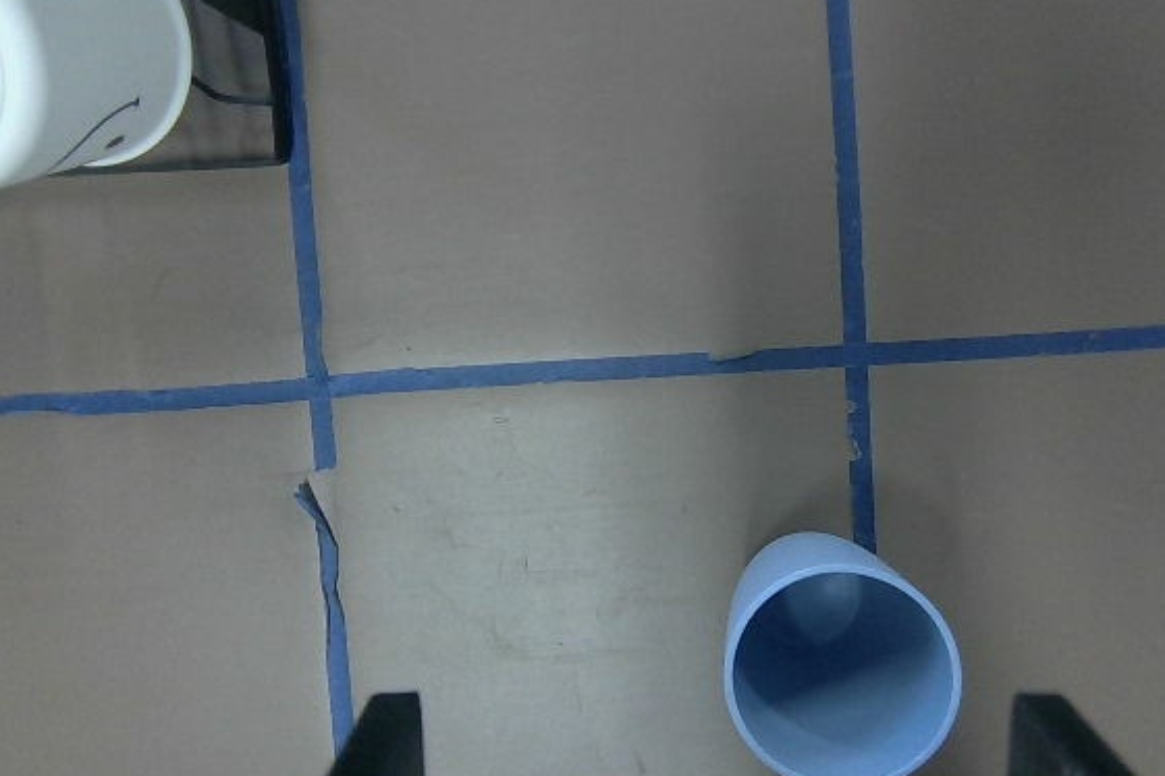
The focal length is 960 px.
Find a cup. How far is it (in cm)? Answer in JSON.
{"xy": [844, 662], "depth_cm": 41.2}
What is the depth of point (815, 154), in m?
0.42
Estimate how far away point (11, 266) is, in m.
0.44
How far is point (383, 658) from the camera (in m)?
0.44
